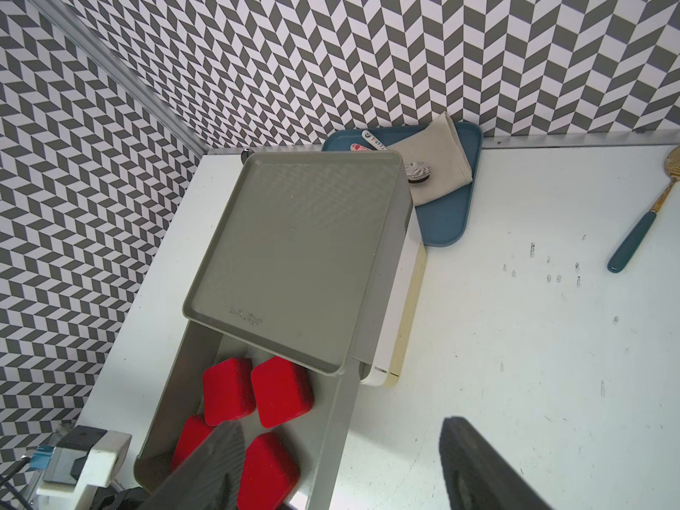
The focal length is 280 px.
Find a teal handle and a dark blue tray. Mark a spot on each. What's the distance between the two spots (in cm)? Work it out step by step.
Teal handle: at (644, 221), depth ≈ 34.7 cm
Dark blue tray: at (446, 211), depth ≈ 45.1 cm
Offset across the image ≈ 20.0 cm
Depth offset = 45.1 − 34.7 = 10.4 cm
Total distance = √(offset across the image² + depth offset²) = √(20.0² + 10.4²) = 22.5 cm
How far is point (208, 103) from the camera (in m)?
0.633
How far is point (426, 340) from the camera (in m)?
0.402
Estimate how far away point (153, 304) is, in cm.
65.8
